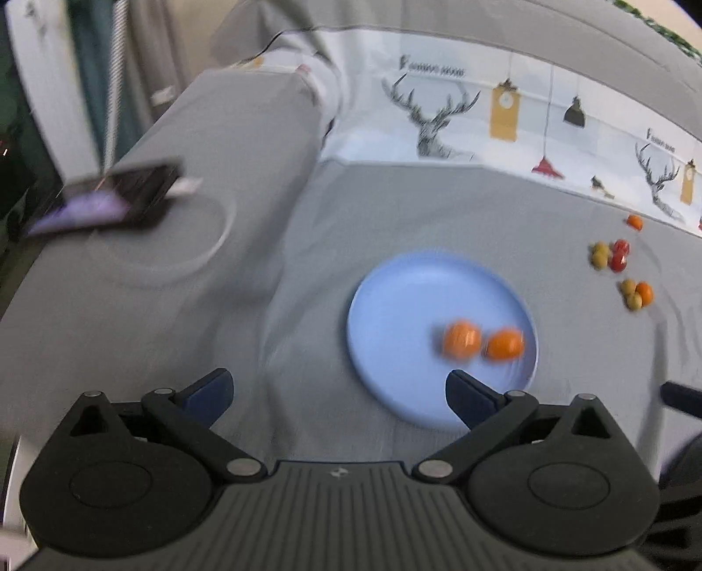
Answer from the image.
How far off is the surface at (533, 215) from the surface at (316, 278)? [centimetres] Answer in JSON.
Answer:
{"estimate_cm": 36.3}
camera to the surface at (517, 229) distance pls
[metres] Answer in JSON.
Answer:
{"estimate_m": 0.430}
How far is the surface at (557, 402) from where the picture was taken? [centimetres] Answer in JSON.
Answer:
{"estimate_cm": 27.2}
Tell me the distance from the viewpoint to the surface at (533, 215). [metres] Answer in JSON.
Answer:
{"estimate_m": 0.452}
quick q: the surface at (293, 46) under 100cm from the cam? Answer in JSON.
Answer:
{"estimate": true}
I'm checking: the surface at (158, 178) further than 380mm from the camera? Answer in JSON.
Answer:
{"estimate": false}
